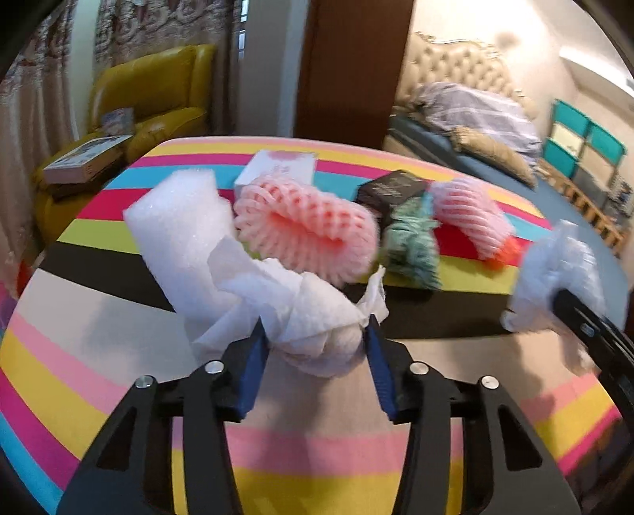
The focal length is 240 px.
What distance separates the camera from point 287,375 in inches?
4.95

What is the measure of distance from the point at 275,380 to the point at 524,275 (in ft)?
0.590

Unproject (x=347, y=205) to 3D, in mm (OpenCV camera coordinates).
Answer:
(17, -34, 142)

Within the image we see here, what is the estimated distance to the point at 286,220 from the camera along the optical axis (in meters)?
0.139

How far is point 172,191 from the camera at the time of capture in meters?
0.093

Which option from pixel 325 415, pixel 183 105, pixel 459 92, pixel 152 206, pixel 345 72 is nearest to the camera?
pixel 152 206

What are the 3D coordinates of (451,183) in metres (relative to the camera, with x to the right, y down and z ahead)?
(0.133, -0.080, 0.213)

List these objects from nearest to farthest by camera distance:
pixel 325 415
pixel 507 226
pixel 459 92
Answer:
pixel 325 415 → pixel 507 226 → pixel 459 92

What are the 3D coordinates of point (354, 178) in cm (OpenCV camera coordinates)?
(4.4, -10.7, 29.6)

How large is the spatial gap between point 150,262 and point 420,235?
0.171 metres

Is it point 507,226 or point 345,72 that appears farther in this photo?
point 345,72

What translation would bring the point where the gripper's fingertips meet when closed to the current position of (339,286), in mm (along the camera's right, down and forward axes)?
(14, -17, 43)

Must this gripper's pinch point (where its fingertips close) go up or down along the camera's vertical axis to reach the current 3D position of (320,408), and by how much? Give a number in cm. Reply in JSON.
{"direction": "down", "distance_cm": 4.3}

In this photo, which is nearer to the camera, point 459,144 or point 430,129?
point 459,144

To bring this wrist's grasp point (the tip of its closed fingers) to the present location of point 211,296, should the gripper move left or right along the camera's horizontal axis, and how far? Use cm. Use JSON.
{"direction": "left", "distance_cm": 5.3}

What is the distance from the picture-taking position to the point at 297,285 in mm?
103

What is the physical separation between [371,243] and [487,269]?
0.500 ft

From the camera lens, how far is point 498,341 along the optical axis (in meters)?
0.150

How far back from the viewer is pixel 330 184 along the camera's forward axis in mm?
278

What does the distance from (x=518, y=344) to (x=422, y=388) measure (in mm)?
162

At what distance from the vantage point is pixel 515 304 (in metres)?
0.138

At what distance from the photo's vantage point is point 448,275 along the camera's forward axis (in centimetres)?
19.5

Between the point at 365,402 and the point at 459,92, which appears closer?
the point at 365,402

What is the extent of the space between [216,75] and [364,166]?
4.723 ft

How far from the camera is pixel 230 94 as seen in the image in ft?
3.924

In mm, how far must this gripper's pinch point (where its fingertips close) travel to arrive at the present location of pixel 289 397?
44
